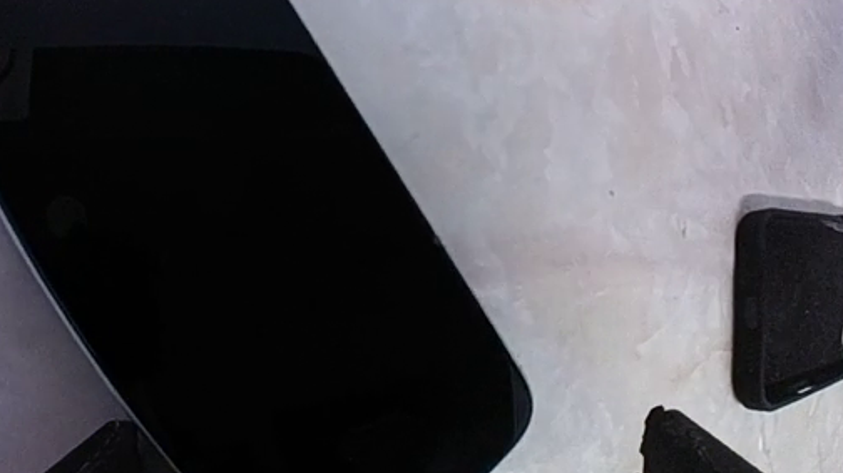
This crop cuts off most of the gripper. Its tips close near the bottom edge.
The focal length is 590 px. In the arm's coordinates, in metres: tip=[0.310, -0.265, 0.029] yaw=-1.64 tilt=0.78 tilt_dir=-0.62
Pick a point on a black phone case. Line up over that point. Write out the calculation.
Black phone case: pixel (805, 276)
Spot straight below the gripper: (353, 436)
Gap right in the image ≈ 0.207 m
Gap up in the image ≈ 0.020 m
Image right, in the arm's axes = (cos(yaw), sin(yaw)) = (cos(-1.64), sin(-1.64)) = (-0.069, -0.998)
Image up, in the arm's axes = (-sin(yaw), cos(yaw)) = (0.998, -0.069)
Move = gap right · image right + gap up · image up = 0.207 · (-0.069, -0.998) + 0.020 · (0.998, -0.069) = (0.006, -0.208) m
New position = tip + move = (0.310, -0.265) + (0.006, -0.208) = (0.316, -0.473) m
Length of the move = √(0.006² + (-0.208)²) = 0.208 m
Lined up to begin with (within 0.02 m)? 0.208 ≥ 0.02, so no
